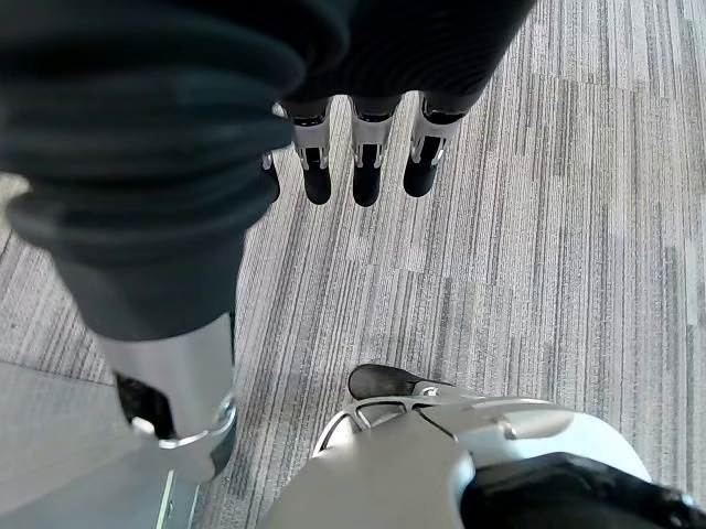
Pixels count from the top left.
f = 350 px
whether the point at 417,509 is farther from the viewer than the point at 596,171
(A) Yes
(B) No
B
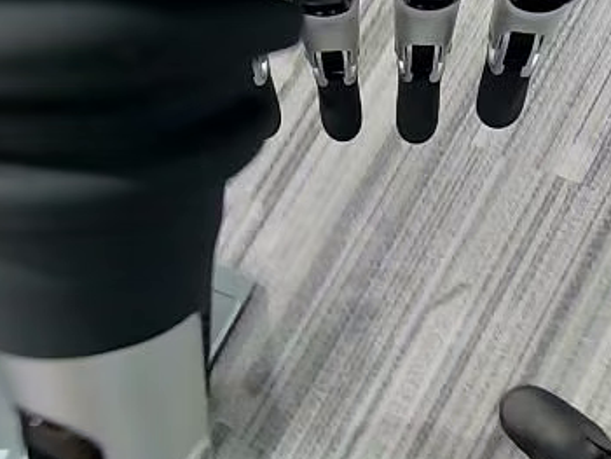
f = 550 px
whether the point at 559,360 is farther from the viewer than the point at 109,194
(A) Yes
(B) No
A
